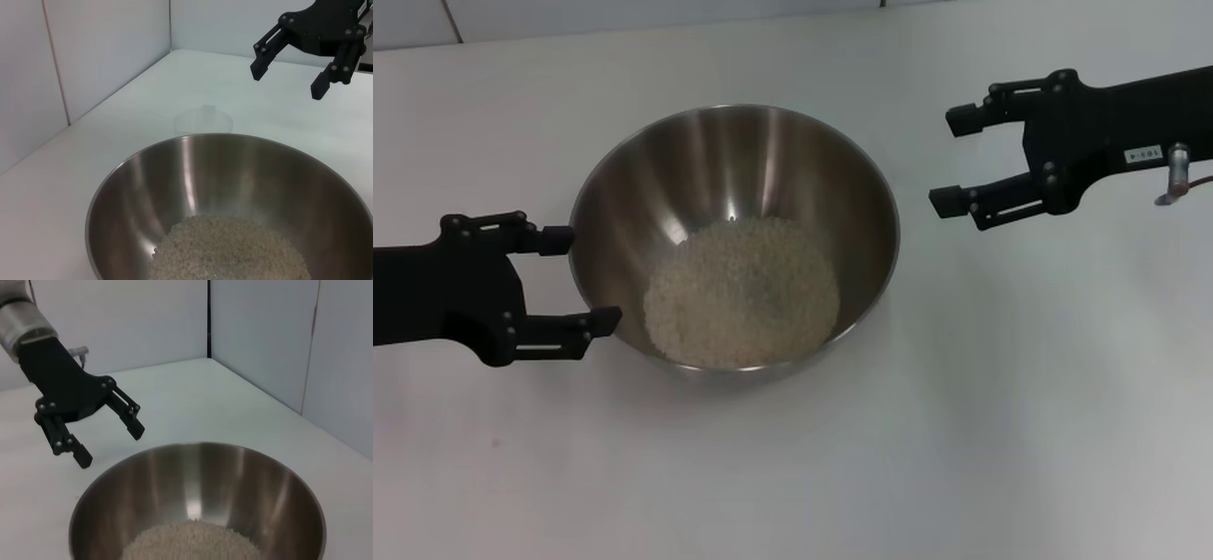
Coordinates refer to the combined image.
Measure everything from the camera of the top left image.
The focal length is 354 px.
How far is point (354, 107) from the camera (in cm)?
60.0
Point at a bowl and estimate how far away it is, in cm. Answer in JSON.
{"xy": [192, 176], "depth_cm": 37.8}
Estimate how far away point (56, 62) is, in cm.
50.3
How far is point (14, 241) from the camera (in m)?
0.370
